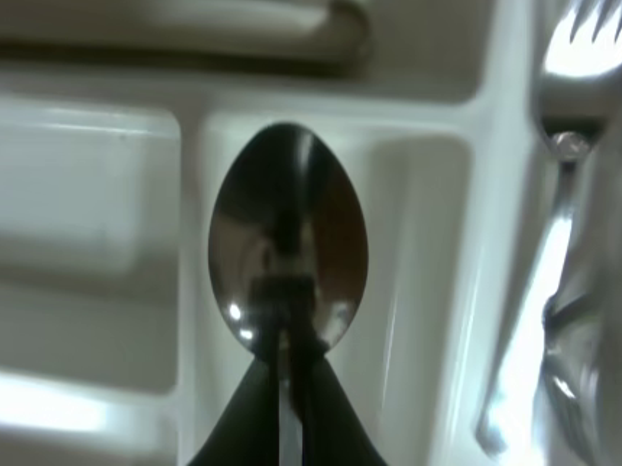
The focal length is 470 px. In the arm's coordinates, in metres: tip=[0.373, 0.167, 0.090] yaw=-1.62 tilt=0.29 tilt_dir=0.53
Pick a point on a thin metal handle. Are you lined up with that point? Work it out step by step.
Thin metal handle: pixel (504, 427)
Going straight down, the gripper lands at: (326, 246)
Gap right in the picture ≈ 0.075 m
Gap up in the picture ≈ -0.073 m
Picture right, in the arm's axes = (cos(yaw), sin(yaw)) = (cos(-1.62), sin(-1.62)) = (-0.049, -0.999)
Picture up, in the arm's axes = (-sin(yaw), cos(yaw)) = (0.999, -0.049)
Move = gap right · picture right + gap up · picture up = 0.075 · (-0.049, -0.999) + (-0.073) · (0.999, -0.049) = (-0.077, -0.071) m
Target = tip + move = (0.373, 0.167) + (-0.077, -0.071) = (0.296, 0.096) m
Distance to move = √((-0.077)² + (-0.071)²) = 0.105 m
Lined up (within 0.02 m)? 0.105 ≥ 0.02, so no
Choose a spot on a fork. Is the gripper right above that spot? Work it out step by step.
Fork: pixel (598, 36)
Going straight down, the gripper lands at: (326, 246)
Gap right in the picture ≈ 0.091 m
Gap up in the picture ≈ 0.079 m
Picture right, in the arm's axes = (cos(yaw), sin(yaw)) = (cos(-1.62), sin(-1.62)) = (-0.049, -0.999)
Picture up, in the arm's axes = (-sin(yaw), cos(yaw)) = (0.999, -0.049)
Move = gap right · picture right + gap up · picture up = 0.091 · (-0.049, -0.999) + 0.079 · (0.999, -0.049) = (0.074, -0.095) m
Target = tip + move = (0.373, 0.167) + (0.074, -0.095) = (0.447, 0.072) m
Distance to move = √(0.074² + (-0.095)²) = 0.120 m
Lined up (within 0.02 m)? 0.120 ≥ 0.02, so no
